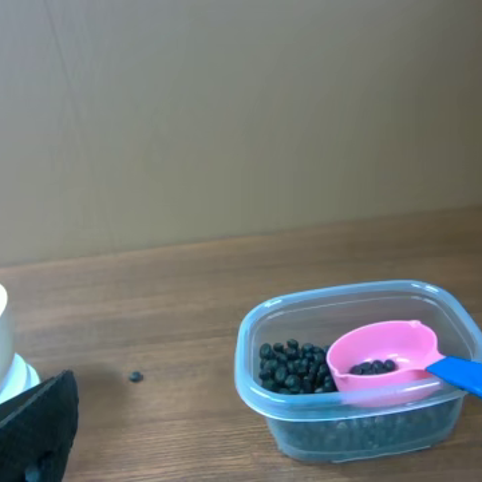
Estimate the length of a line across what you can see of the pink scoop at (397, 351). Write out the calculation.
Actual size ≈ 7.7 cm
Edge pixels: (327, 363), (436, 345)
Size in pixels = √((436 - 327)² + (363 - 345)²) = 110 px
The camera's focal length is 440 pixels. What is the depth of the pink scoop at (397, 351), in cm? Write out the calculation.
Depth = focal length × actual size / size in pixels = 440 × 7.7 / 110 = 30.8 cm
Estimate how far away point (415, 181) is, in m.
0.620
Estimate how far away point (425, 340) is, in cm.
30.9
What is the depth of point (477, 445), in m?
0.284
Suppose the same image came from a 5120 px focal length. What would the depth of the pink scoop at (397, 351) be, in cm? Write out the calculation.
Depth = focal length × actual size / size in pixels = 5120 × 7.7 / 110 = 358.4 cm
